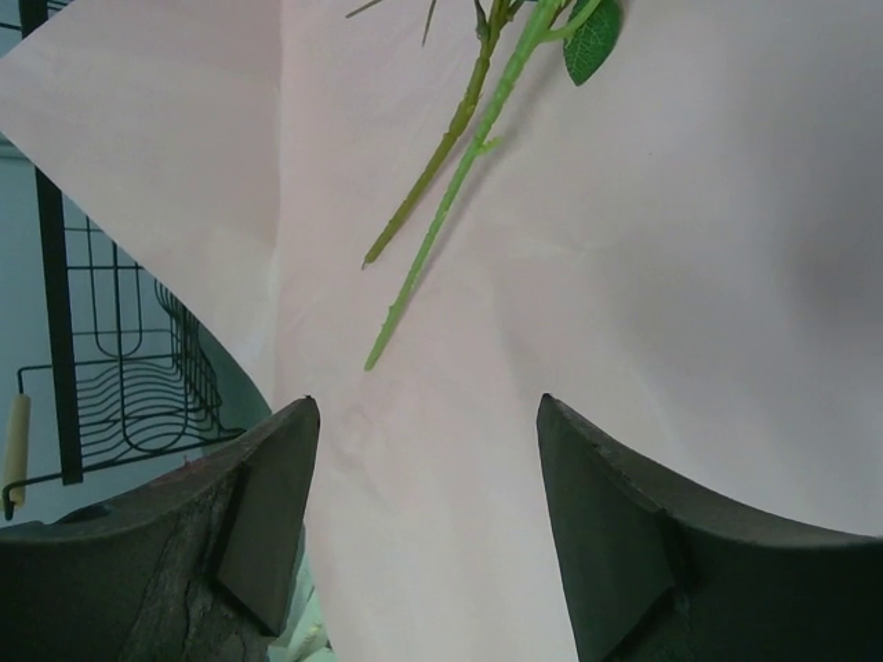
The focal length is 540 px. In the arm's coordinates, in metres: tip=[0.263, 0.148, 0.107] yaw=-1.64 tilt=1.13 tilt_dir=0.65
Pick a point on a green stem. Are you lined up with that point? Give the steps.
Green stem: pixel (538, 24)
Where the gripper would land, going straight down: (628, 372)
Gap right in the picture ≈ -0.021 m
Gap up in the picture ≈ 0.123 m
Picture right, in the arm's axes = (cos(yaw), sin(yaw)) = (cos(-1.64), sin(-1.64)) = (-0.069, -0.998)
Picture up, in the arm's axes = (-sin(yaw), cos(yaw)) = (0.998, -0.069)
Move = gap right * picture right + gap up * picture up = -0.021 * (-0.069, -0.998) + 0.123 * (0.998, -0.069) = (0.124, 0.012) m
New position = tip + move = (0.263, 0.148) + (0.124, 0.012) = (0.387, 0.160) m
Distance to move = sqrt(0.124^2 + 0.012^2) = 0.125 m
Lined up (within 0.02 m)? 0.125 >= 0.02, so no
